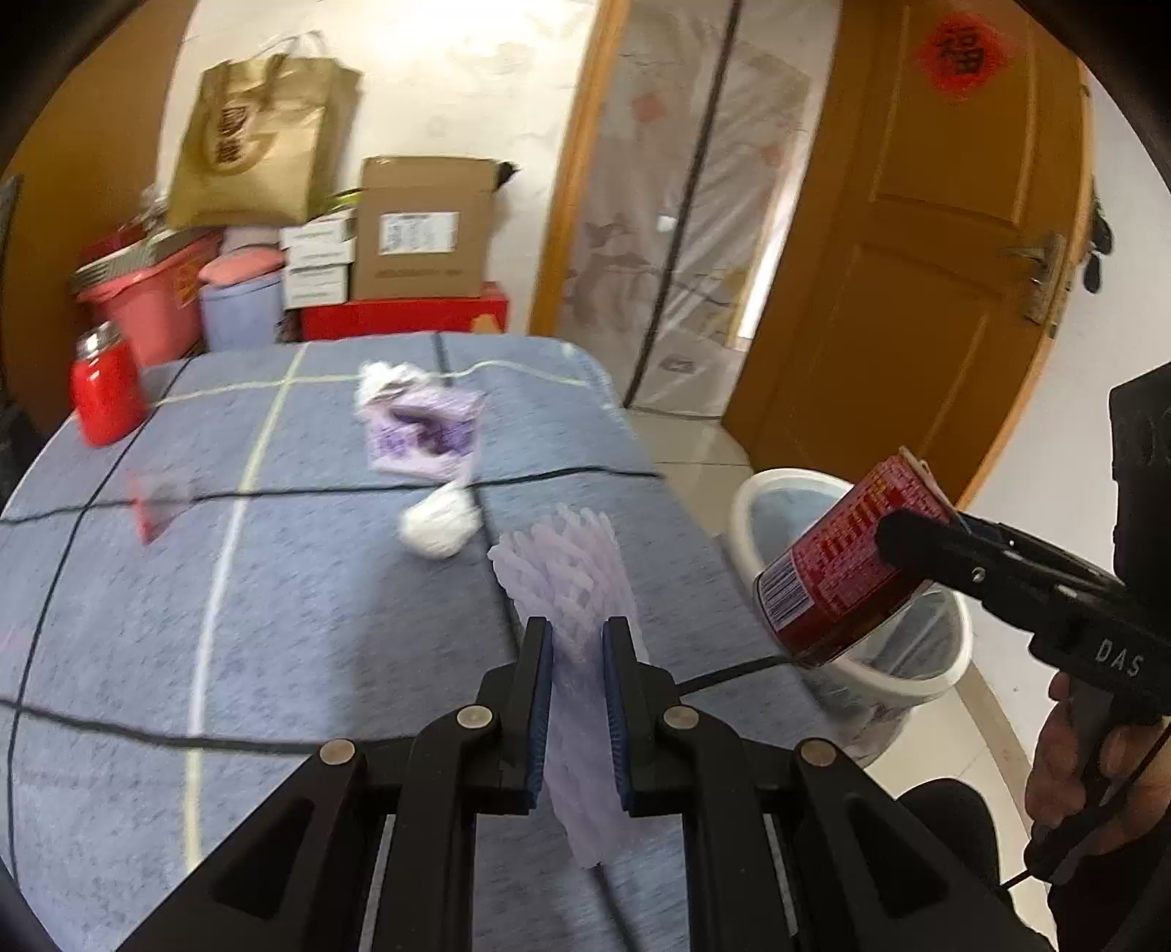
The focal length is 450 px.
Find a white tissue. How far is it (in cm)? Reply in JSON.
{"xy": [437, 526], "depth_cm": 21.9}
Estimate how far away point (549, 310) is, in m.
0.953
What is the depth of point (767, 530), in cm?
38.9
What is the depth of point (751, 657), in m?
0.216
